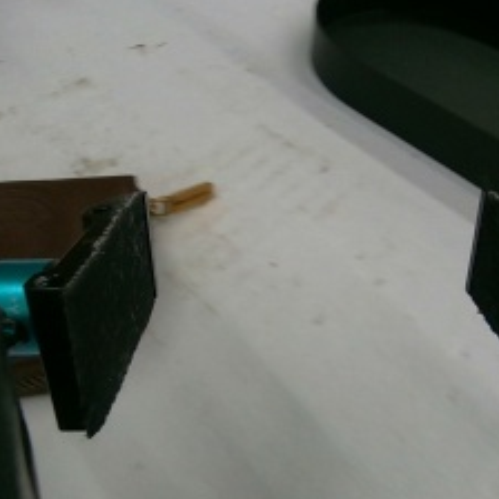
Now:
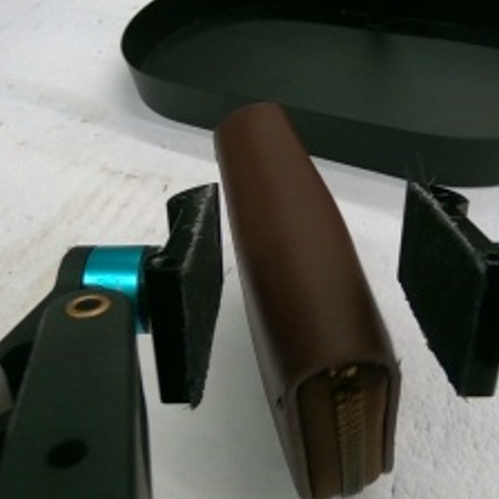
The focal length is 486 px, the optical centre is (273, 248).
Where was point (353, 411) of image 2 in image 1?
moved
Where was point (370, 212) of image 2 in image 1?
out of view
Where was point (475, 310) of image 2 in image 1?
on the gripper
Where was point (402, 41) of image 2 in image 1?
out of view
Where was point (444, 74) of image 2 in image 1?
out of view
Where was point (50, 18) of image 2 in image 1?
out of view
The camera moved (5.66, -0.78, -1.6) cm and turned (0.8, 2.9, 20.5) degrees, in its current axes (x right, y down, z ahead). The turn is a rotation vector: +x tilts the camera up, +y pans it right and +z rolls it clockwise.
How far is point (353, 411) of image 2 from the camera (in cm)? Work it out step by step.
Same point in image 1: it moved, so can't triangulate
Estimated depth ~ 8.9 cm
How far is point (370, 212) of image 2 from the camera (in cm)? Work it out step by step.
Same point in image 1: out of view, so can't triangulate
Estimated depth ~ 23.0 cm
